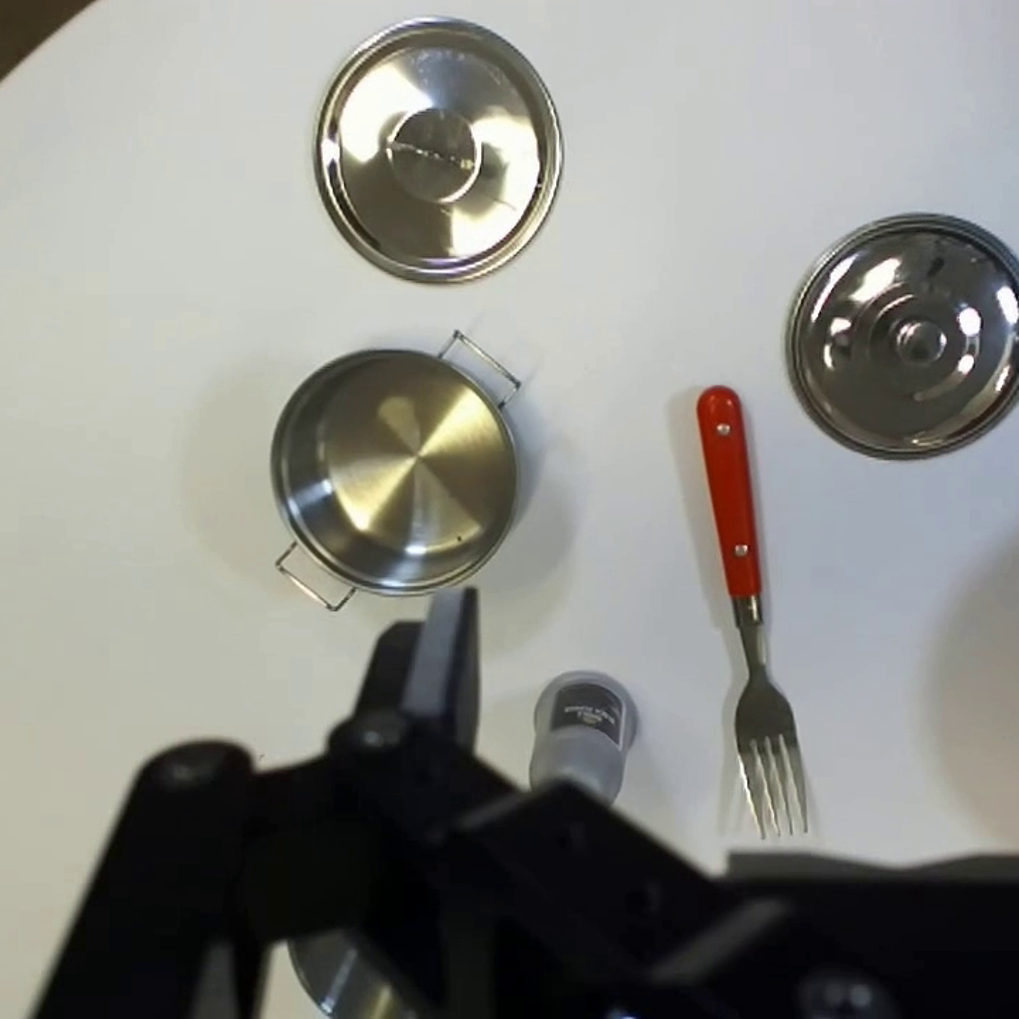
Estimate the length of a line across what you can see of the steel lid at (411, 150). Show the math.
True span ≈ 10.1 cm
Opposite edges: (317, 150), (561, 150)
Span in the image = 561 - 317 = 244 px
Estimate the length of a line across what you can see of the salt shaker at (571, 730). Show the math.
True span ≈ 4.0 cm
Opposite edges: (535, 723), (631, 743)
Span in the image = sqrt((631 - 535)^2 + (743 - 723)^2) = 98 px
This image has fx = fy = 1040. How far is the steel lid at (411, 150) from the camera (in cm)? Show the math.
Distance = focal length * true span / span in the image = 1040 * 10.1 / 244 = 43.0 cm
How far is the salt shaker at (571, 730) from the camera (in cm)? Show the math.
Distance = focal length * true span / span in the image = 1040 * 4.0 / 98 = 42.4 cm
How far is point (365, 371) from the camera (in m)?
0.418
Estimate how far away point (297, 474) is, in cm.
41.8
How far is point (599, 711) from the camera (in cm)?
42.8
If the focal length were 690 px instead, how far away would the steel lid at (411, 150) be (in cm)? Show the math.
Distance = focal length * true span / span in the image = 690 * 10.1 / 244 = 28.6 cm
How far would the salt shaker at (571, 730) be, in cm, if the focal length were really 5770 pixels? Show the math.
Distance = focal length * true span / span in the image = 5770 * 4.0 / 98 = 235.5 cm
